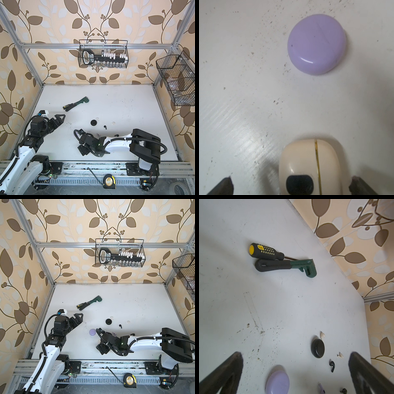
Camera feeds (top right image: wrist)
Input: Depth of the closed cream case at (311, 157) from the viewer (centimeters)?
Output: Roughly 9.9 cm.
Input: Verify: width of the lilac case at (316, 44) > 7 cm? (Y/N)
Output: N.
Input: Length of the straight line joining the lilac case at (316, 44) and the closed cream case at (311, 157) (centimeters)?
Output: Best guess: 8.1 cm.
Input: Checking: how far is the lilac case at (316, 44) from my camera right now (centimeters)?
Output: Approximately 11.3 cm.
